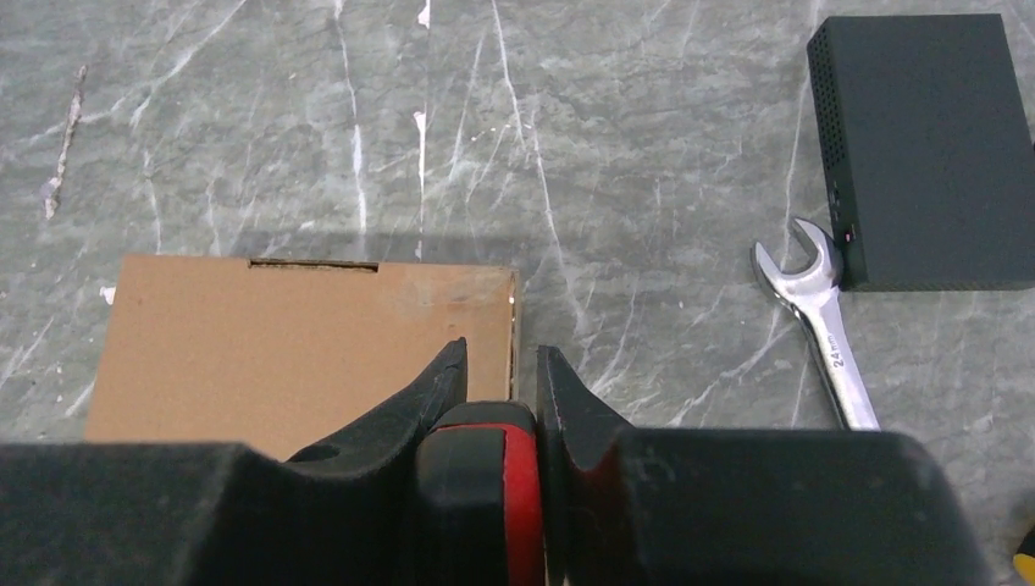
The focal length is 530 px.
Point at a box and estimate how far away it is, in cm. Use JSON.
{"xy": [260, 348], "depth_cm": 22.9}
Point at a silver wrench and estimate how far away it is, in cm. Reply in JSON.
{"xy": [807, 289], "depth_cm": 28.7}
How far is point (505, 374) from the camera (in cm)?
22.6
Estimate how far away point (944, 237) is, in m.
0.273
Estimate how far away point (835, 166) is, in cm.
29.7
